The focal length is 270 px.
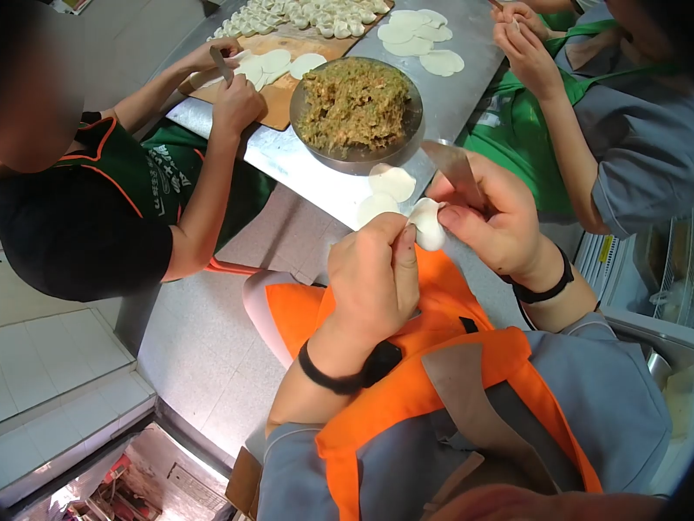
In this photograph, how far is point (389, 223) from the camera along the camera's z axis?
0.164 metres

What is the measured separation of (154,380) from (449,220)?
1723mm

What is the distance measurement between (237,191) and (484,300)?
1023 millimetres

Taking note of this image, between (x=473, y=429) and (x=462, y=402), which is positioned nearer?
(x=473, y=429)

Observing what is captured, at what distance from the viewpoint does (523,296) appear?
0.264m

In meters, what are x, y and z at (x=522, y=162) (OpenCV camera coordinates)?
(0.364, -0.204, 0.434)

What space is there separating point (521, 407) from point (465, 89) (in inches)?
21.65

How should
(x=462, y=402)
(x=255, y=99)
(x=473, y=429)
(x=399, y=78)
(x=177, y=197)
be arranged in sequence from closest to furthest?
(x=473, y=429) < (x=462, y=402) < (x=399, y=78) < (x=255, y=99) < (x=177, y=197)

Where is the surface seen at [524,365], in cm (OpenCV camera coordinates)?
(16.4, 9.3, 19.0)

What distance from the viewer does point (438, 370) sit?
23.0 centimetres

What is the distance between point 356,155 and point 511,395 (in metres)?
0.416

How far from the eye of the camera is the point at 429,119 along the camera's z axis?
17.10 inches

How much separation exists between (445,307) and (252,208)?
0.525 metres

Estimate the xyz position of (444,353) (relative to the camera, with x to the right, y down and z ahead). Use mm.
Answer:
(102, 94, 251)

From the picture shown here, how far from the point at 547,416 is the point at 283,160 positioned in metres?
0.517

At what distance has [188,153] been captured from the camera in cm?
49.5

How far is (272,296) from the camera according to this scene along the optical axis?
596 millimetres

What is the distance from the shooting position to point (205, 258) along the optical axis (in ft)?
1.384

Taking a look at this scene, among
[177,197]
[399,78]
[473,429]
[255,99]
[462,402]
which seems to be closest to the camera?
[473,429]

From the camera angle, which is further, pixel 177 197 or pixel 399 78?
pixel 177 197

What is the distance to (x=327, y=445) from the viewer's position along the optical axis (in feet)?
0.673

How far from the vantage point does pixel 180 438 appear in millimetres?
1117

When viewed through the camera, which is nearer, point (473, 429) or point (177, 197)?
point (473, 429)
